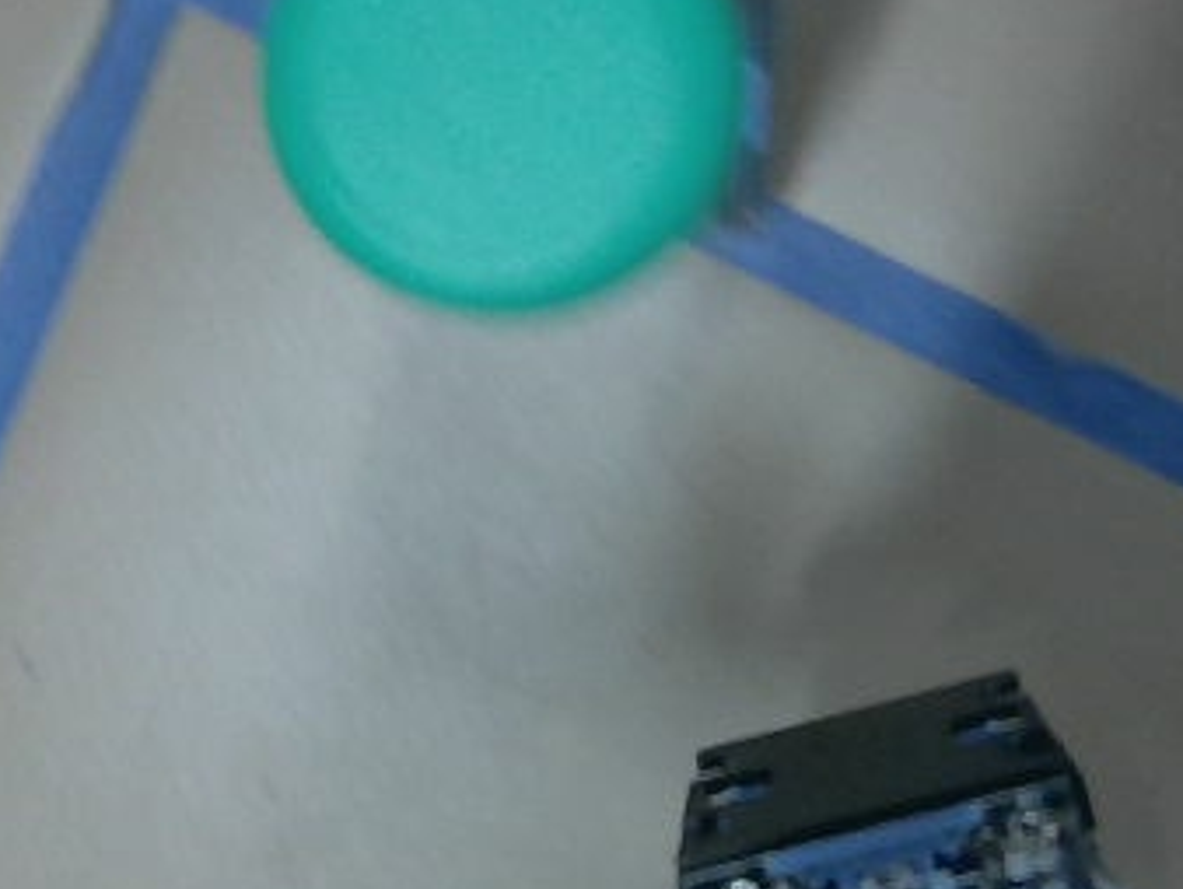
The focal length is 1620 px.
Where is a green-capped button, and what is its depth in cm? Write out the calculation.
Location: (505, 29)
Edges: (267, 77), (740, 77)
Size in pixels = 740 - 267 = 473 px
Real size ~ 3.7 cm
Depth = focal length * real size / size in pixels = 1620 * 3.7 / 473 = 12.7 cm
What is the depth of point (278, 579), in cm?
21.7
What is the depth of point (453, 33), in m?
0.126
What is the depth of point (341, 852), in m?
0.225
